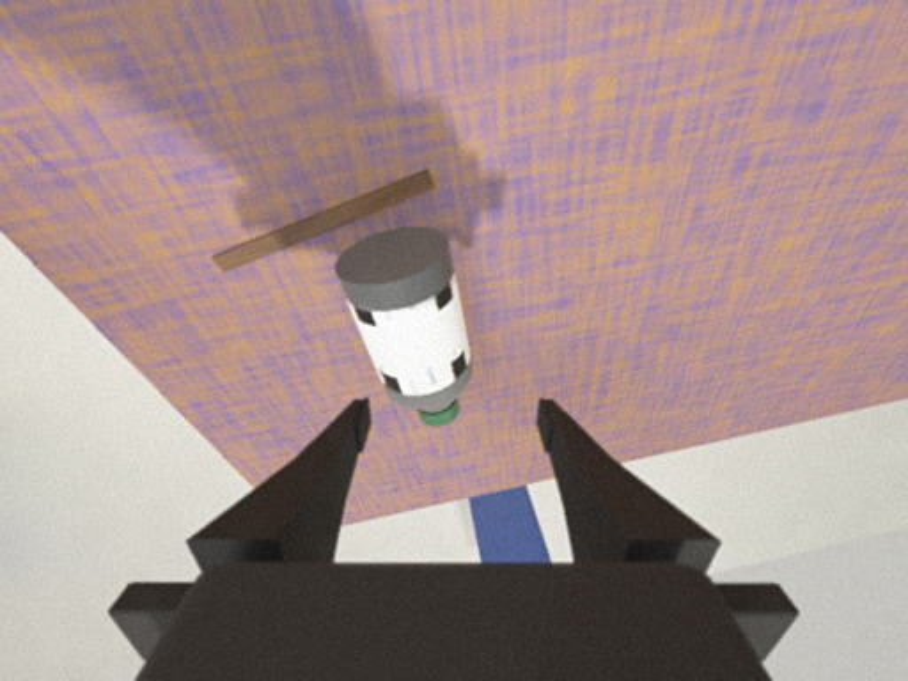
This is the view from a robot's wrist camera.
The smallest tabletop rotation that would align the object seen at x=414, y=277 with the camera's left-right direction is 80 degrees.
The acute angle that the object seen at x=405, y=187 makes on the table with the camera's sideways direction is 18 degrees.
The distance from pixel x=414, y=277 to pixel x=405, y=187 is 5.8 cm.
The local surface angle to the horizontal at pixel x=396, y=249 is 90 degrees.
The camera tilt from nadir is 40 degrees.
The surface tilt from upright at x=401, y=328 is 84 degrees.
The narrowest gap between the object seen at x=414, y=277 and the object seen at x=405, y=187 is 1.0 cm.
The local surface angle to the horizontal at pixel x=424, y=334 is 14 degrees.
